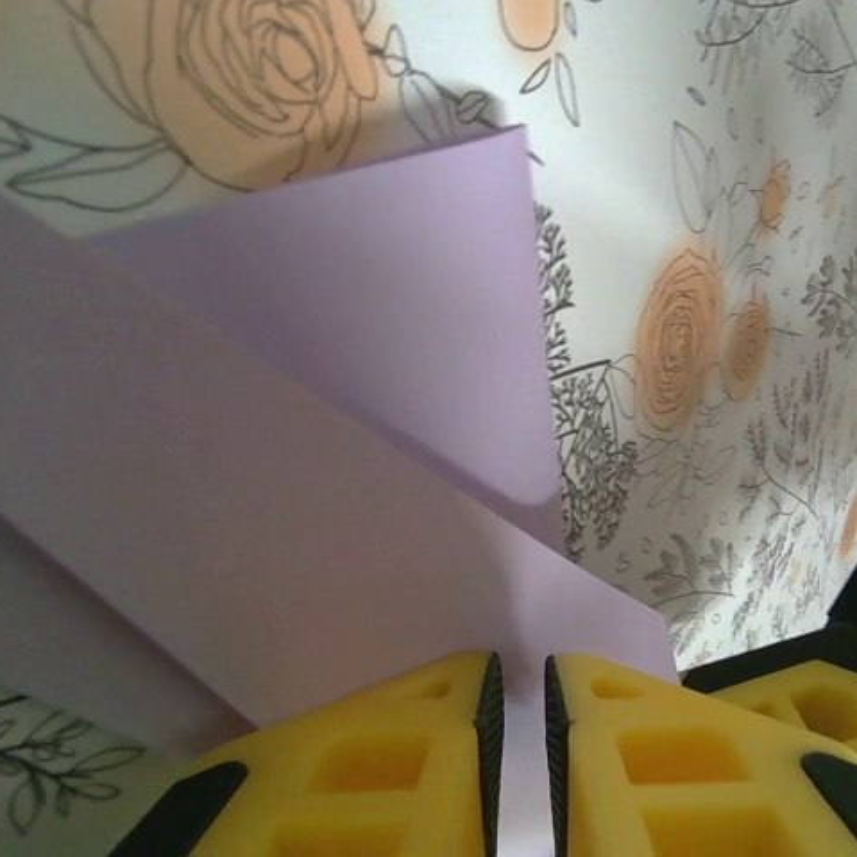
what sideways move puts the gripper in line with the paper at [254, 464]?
Just about 27 mm left.

